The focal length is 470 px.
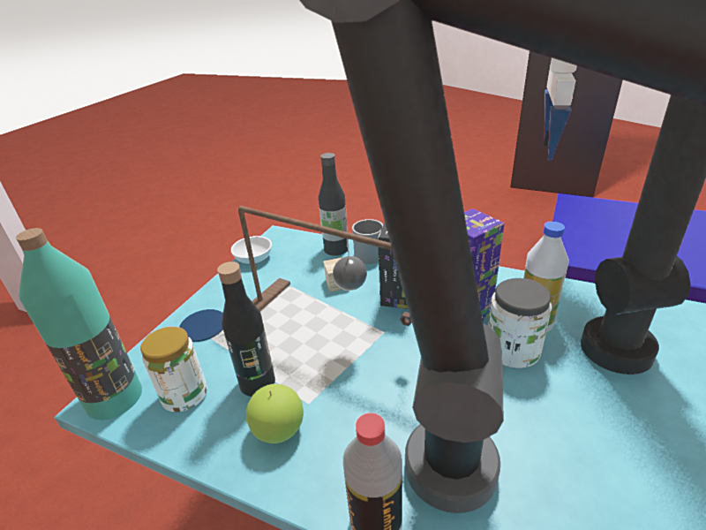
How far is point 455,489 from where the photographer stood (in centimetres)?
56.5

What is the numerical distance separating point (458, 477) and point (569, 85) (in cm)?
65.4

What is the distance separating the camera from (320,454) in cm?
65.5

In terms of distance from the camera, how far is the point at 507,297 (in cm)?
72.0

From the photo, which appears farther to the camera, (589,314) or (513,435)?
(589,314)

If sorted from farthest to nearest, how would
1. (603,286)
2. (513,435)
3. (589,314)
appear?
1. (589,314)
2. (603,286)
3. (513,435)

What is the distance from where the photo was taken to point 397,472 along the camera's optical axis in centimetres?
48.4

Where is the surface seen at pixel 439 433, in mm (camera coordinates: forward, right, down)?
(510, 95, 184)

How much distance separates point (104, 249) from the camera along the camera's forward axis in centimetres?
244.9

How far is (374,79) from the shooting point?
0.333 m

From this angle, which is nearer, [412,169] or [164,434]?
[412,169]

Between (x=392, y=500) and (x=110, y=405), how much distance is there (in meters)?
0.471

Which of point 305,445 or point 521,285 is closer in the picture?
point 305,445

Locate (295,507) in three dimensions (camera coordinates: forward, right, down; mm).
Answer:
(595, -74, 310)

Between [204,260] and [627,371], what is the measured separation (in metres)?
1.966

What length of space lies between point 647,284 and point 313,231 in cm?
192.7

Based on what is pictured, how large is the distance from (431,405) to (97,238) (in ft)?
8.387

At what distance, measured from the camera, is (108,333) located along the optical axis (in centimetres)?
68.1

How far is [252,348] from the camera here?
69.4cm

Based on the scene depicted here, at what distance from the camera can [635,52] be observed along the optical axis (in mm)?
297

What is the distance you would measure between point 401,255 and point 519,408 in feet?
1.357

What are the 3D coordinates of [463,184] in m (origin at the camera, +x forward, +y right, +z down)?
(2.845, 0.677, -0.494)

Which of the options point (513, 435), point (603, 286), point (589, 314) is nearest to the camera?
point (513, 435)
